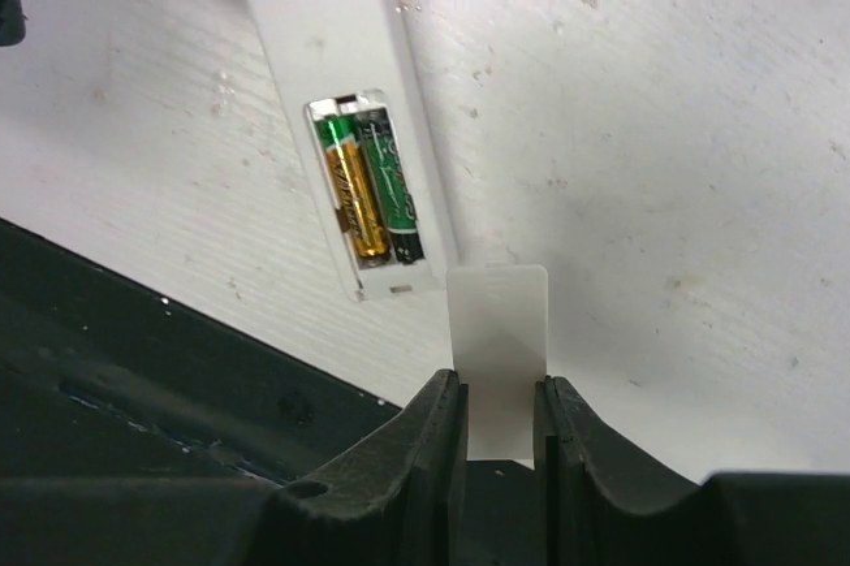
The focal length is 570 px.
What's the actual width across the thin white flat plate at pixel column 497, row 333?
2.3 centimetres

